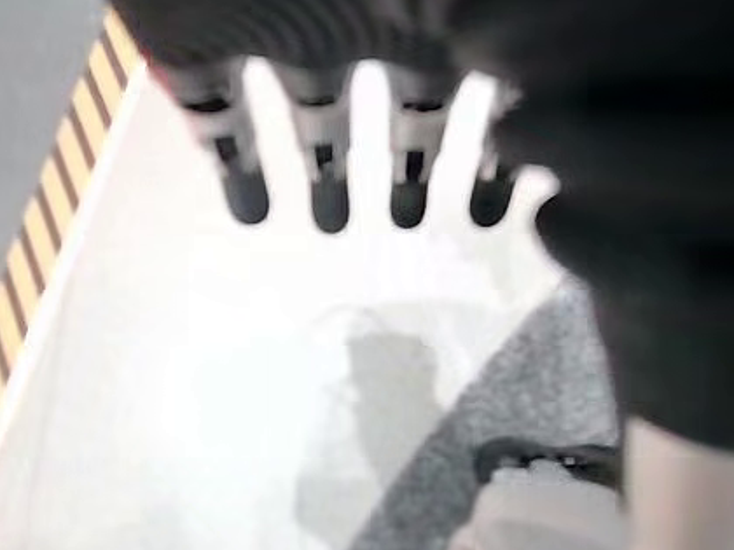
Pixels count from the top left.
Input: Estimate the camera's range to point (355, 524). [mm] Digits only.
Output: 585
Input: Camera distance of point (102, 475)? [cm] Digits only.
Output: 66.3
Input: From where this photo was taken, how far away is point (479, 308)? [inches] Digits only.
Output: 24.1
